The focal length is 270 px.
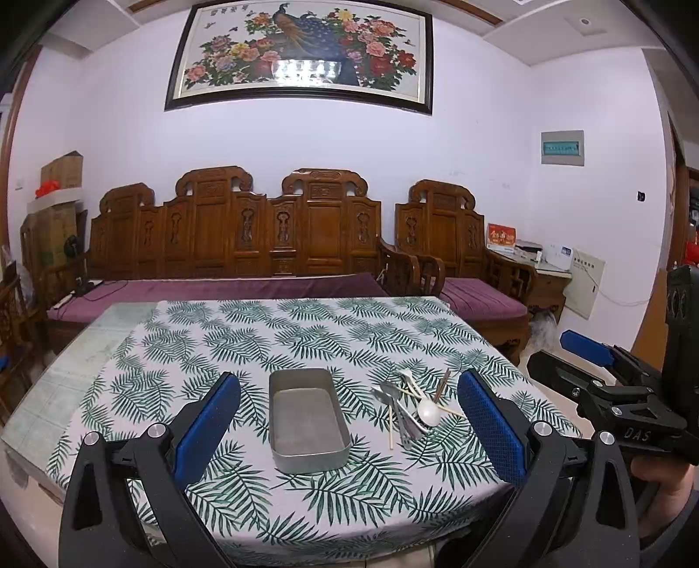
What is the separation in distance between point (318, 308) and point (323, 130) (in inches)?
47.03

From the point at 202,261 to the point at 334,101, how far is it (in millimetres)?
1306

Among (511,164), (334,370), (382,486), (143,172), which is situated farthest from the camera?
(511,164)

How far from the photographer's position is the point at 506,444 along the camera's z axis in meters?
0.070

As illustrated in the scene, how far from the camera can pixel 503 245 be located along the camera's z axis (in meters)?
1.803

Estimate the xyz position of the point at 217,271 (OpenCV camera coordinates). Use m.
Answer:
(-0.796, -0.154, 1.489)

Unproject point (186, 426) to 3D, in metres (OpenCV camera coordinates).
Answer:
(-0.056, 0.044, 0.073)

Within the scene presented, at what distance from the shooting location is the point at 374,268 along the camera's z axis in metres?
1.673

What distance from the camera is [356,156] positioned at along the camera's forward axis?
1.535 meters

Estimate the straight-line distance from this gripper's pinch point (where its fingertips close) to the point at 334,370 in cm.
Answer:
50.0

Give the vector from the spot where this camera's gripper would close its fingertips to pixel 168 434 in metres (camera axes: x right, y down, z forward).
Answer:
(-0.058, 0.010, -0.066)

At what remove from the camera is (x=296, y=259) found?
5.165 feet

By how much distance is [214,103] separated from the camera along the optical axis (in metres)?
1.227

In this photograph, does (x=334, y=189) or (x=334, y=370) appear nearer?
(x=334, y=370)

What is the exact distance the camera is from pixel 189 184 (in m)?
1.368

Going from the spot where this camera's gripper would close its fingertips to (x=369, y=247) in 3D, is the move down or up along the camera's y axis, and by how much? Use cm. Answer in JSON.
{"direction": "up", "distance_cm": 34.5}

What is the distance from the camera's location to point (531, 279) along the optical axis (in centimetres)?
131.6

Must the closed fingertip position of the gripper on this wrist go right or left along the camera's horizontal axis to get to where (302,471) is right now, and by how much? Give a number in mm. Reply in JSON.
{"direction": "left", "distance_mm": 71}

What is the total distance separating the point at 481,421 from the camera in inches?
3.54

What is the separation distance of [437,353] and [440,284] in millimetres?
541

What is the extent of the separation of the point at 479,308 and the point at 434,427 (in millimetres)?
946

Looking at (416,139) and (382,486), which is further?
(416,139)

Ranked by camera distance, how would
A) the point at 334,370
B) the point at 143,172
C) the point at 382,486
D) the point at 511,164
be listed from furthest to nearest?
the point at 511,164 → the point at 143,172 → the point at 334,370 → the point at 382,486

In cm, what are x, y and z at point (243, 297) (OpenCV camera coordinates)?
(-51.0, 0.2, 123.6)

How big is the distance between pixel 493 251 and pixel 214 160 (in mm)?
1990

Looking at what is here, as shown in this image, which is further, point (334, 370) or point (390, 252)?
point (390, 252)

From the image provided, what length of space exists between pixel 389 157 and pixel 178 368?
164.0 centimetres
